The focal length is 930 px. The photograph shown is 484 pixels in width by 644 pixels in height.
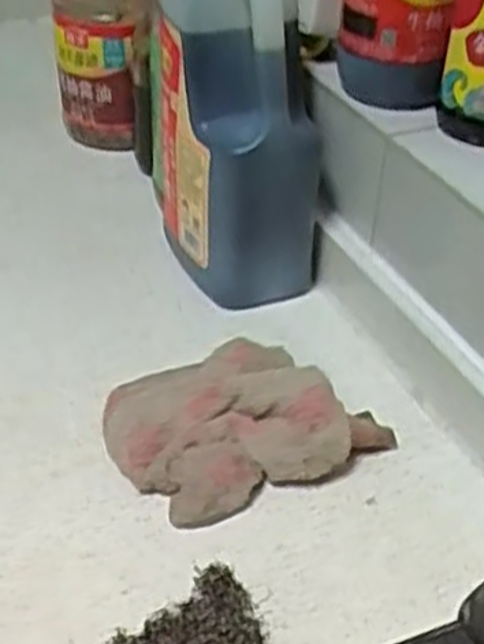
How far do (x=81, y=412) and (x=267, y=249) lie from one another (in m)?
0.182

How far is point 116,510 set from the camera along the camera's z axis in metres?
0.517

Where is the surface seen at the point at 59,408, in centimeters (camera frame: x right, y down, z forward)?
(-11.4, 5.4, 57.5)

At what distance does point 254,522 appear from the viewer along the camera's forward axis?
51.3 centimetres

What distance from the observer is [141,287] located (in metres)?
0.684

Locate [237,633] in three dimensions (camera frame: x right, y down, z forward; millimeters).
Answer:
(-2, 147, 425)

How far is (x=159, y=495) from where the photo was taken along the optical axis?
0.522 metres

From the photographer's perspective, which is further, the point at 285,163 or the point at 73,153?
the point at 73,153

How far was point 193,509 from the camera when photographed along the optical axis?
1.683 ft

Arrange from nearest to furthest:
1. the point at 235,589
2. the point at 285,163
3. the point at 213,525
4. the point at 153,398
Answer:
1. the point at 235,589
2. the point at 213,525
3. the point at 153,398
4. the point at 285,163

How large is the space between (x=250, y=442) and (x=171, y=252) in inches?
8.73

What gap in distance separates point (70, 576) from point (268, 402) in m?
0.155

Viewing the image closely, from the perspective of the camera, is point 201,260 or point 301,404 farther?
point 201,260

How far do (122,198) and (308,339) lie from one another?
259mm

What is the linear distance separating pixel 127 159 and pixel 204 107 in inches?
10.20

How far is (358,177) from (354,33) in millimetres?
92

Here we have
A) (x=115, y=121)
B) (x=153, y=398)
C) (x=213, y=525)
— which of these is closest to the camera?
(x=213, y=525)

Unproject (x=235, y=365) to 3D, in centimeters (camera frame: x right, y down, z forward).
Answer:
(-0.4, 2.8, 59.0)

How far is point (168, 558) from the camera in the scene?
0.492 metres

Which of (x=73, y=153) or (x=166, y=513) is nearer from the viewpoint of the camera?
(x=166, y=513)

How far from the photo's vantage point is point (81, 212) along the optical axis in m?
0.824

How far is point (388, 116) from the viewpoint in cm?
64.9

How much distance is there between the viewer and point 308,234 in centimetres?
67.2
